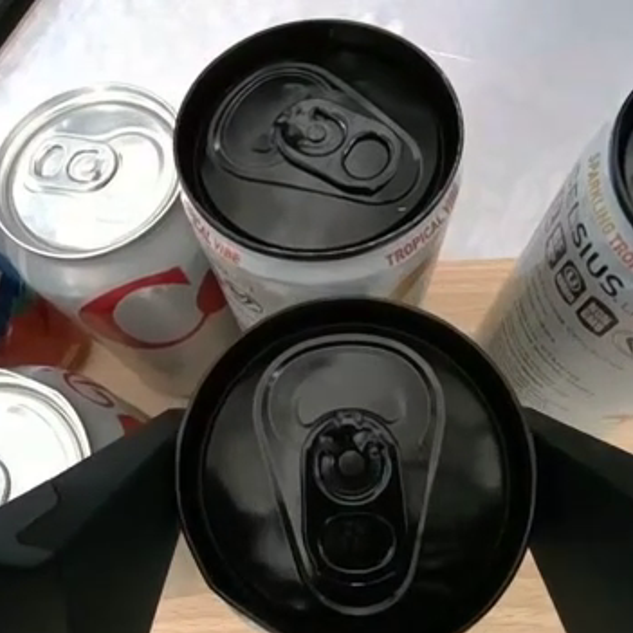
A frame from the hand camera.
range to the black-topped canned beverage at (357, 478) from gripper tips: 0.025 meters
